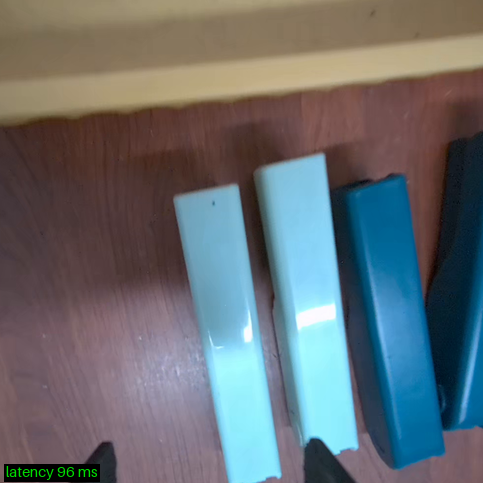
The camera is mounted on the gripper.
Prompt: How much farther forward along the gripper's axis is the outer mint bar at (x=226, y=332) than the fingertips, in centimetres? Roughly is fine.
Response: Close to 5 centimetres.

